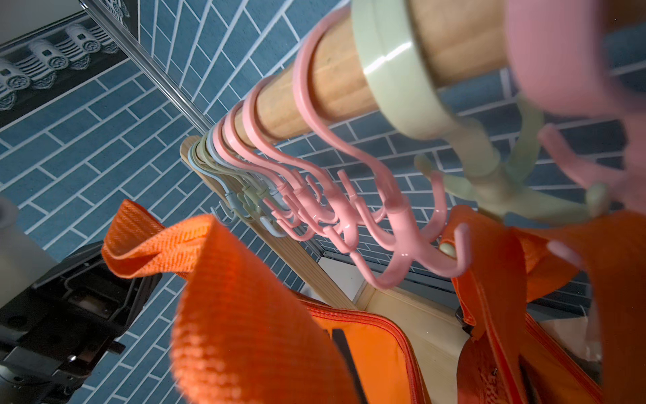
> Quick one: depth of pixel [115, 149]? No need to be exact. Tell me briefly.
57 centimetres.
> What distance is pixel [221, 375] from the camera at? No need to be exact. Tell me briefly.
6 centimetres, roughly.
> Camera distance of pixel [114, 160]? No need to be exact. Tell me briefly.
57 centimetres or so.
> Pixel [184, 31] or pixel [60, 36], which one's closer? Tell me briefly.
Pixel [184, 31], I think.
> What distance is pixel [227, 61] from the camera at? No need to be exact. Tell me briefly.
43 centimetres, roughly.
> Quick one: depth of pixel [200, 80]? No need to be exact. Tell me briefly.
Maybe 54 centimetres.
